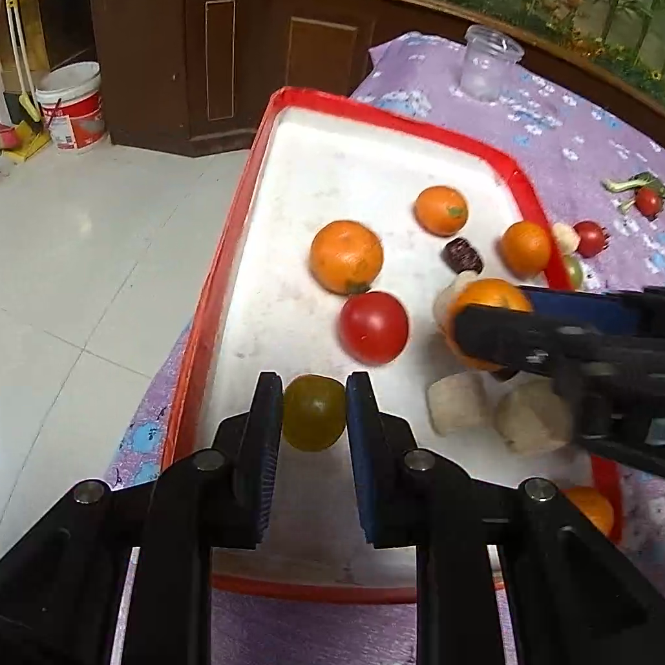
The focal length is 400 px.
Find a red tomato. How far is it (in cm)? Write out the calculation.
Position in the image: (373, 320)
Edge pixels: (373, 291), (373, 364)
Span in pixels = 364 - 291 = 73 px
True span ≈ 3.2 cm
Distance from the camera = focal length × true span / span in pixels = 400 × 3.2 / 73 = 17.5 cm
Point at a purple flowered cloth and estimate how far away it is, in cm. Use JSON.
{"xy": [416, 75], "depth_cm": 43.4}
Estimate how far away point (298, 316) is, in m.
0.194
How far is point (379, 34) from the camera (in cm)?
111.0
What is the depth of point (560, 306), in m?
0.136
